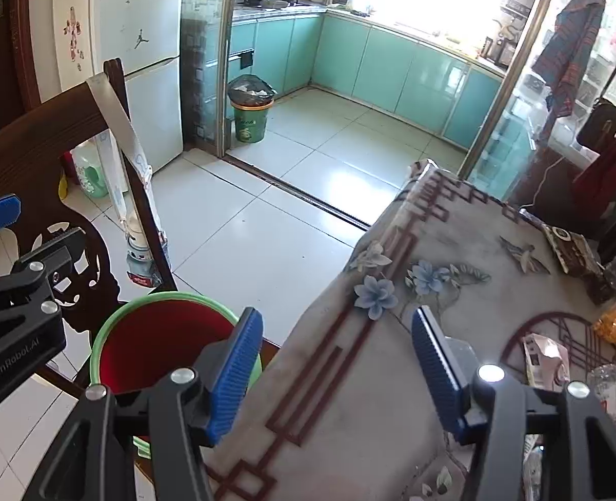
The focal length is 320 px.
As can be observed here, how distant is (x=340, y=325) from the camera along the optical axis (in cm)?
36.6

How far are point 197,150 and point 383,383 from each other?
1.802 m

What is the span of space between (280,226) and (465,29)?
7.458ft

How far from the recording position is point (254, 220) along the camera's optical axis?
4.827ft

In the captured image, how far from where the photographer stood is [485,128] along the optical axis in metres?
0.921

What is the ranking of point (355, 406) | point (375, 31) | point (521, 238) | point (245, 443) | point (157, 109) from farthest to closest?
point (375, 31)
point (157, 109)
point (521, 238)
point (355, 406)
point (245, 443)

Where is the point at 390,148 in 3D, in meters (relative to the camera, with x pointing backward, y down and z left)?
(-2.088, -0.720, -0.575)

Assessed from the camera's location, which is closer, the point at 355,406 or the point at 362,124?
the point at 355,406

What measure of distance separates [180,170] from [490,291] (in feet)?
5.419

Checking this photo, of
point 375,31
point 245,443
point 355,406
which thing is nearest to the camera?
point 245,443

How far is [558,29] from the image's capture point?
0.537 m

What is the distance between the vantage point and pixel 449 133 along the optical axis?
88.14 inches

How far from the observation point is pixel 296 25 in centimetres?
190.2

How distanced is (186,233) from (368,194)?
3.234 ft

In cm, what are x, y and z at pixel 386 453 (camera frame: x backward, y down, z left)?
(-27.2, 21.3, -7.5)

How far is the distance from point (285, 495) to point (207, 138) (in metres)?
1.842

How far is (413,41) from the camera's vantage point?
1.900 m

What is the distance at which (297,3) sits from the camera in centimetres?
195.4

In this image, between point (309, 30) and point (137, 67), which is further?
point (309, 30)

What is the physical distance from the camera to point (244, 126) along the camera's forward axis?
1.797 m

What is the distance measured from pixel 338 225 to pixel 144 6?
1.393 m

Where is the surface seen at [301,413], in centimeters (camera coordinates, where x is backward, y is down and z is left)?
(-29.4, 16.8, 0.9)

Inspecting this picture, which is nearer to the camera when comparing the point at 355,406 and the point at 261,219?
the point at 355,406
